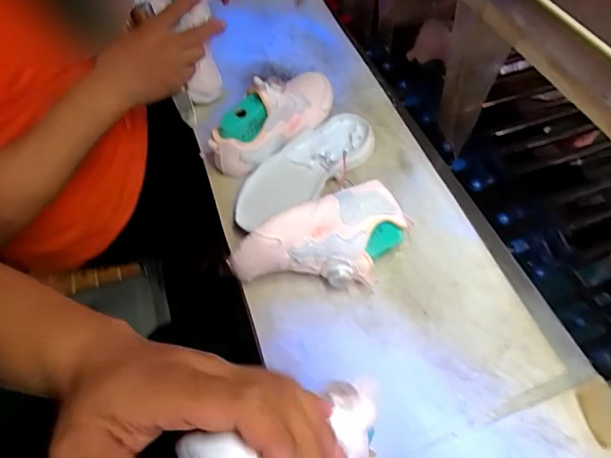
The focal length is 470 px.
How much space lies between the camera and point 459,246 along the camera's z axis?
530 millimetres

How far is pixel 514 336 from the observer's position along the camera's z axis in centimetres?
47.7

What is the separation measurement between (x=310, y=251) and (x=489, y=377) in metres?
0.201

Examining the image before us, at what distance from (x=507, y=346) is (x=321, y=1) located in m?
0.645

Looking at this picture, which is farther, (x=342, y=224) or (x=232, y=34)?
(x=232, y=34)

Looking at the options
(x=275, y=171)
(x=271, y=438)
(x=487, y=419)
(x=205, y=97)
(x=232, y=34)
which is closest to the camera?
(x=271, y=438)

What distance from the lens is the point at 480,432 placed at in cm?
43.0

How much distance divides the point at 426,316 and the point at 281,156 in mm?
250

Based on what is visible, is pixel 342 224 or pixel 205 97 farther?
pixel 205 97

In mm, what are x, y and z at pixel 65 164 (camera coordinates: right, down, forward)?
(-266, -74, 512)

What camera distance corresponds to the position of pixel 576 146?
0.668m

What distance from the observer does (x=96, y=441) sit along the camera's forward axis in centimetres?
24.5

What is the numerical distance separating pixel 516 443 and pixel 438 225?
0.221 metres

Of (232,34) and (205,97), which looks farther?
(232,34)

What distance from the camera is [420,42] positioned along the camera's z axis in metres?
0.728

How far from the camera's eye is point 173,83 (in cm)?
57.1

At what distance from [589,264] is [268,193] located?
1.300 ft

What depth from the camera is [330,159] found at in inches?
22.54

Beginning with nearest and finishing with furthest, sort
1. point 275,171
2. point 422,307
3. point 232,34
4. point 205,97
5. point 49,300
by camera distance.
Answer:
1. point 49,300
2. point 422,307
3. point 275,171
4. point 205,97
5. point 232,34

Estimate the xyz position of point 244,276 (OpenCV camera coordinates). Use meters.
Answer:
(-0.062, 0.045, 0.481)

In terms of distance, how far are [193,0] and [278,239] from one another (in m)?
0.327

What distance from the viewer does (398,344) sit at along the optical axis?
47.0 cm

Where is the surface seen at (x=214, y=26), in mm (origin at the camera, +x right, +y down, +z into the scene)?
(-116, -259, 568)
